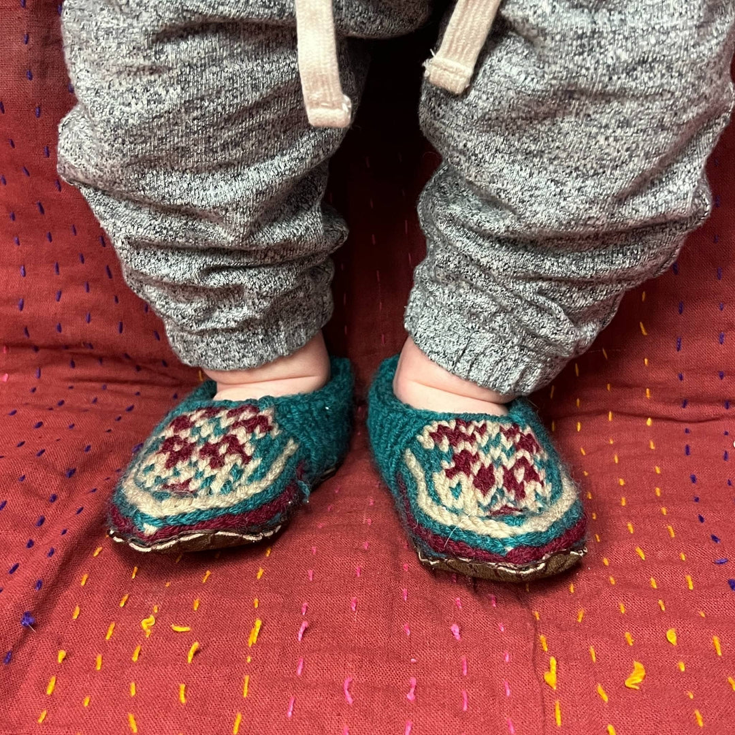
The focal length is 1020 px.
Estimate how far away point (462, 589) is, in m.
0.352
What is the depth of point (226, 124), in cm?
32.6
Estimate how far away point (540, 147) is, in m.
0.322
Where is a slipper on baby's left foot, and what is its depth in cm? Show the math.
Pixel: (478, 487)
Edges: (369, 405), (577, 562)
Size in pixels = sqrt((577 - 369)^2 + (562 - 405)^2) = 261 px
Real size ≈ 9.2 cm
Distance from the camera = focal length * real size / size in pixels = 1020 * 9.2 / 261 = 36.0 cm
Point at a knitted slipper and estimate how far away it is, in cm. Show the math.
Pixel: (230, 466)
Edges: (111, 530), (351, 404)
Size in pixels = sqrt((351 - 111)^2 + (530 - 404)^2) = 271 px
Real size ≈ 9.9 cm
Distance from the camera = focal length * real size / size in pixels = 1020 * 9.9 / 271 = 37.3 cm
